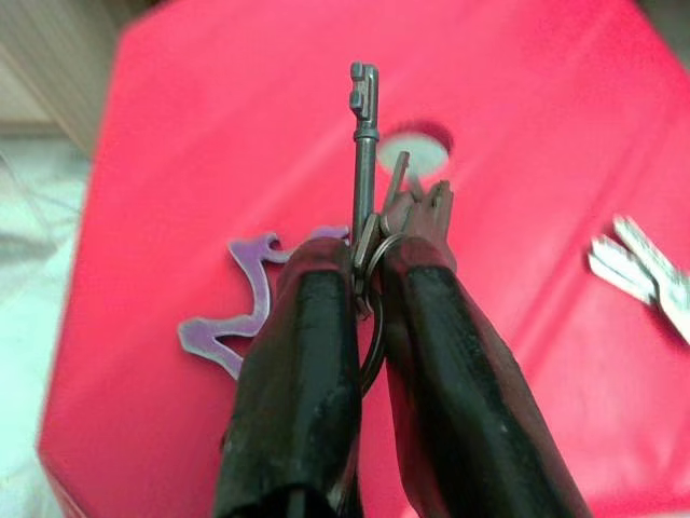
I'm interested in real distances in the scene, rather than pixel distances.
[request] How far are the point at column 84, row 288 and the point at column 232, row 369 from each other?
[reply] approx. 60 mm
[request] Report the depth value at the keys at column 367, row 161.
[reply] approx. 115 mm
[request] Tell which is farther away: the point at column 569, row 24 or the point at column 284, row 158.
[reply] the point at column 569, row 24
[request] the depth at the point at column 232, row 369?
[reply] approx. 124 mm
